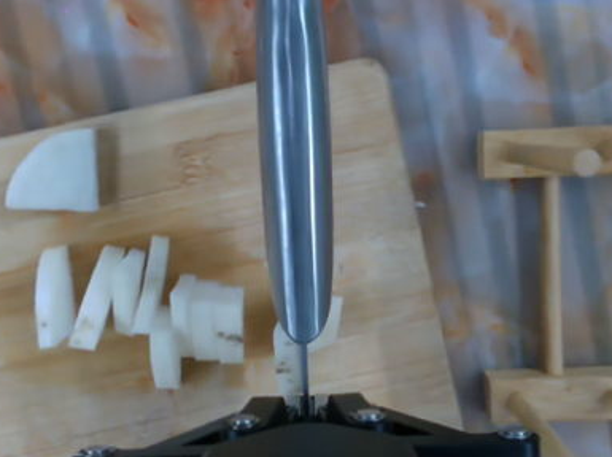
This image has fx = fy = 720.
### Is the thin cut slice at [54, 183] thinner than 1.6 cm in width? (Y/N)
N.

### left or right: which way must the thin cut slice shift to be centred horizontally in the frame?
Right.

